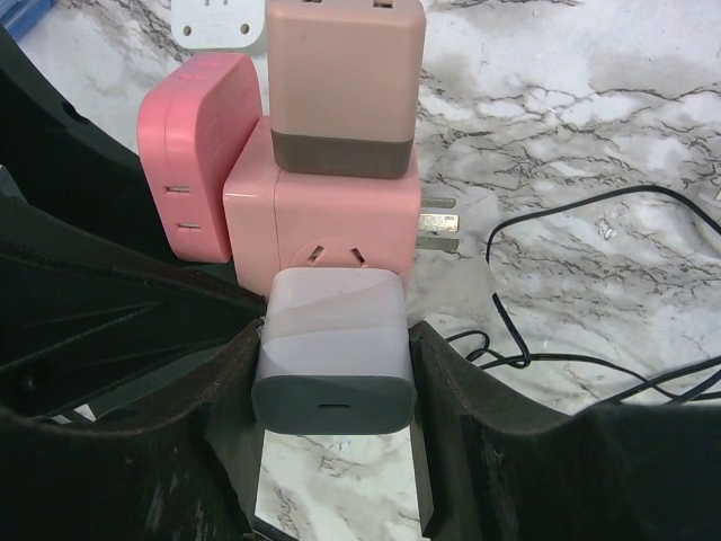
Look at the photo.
Horizontal move in the image needed to bring the white charger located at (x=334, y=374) to the pink block located at (x=198, y=117): left.
The vertical direction in the picture that takes the pink block located at (x=198, y=117) to the white charger is down.
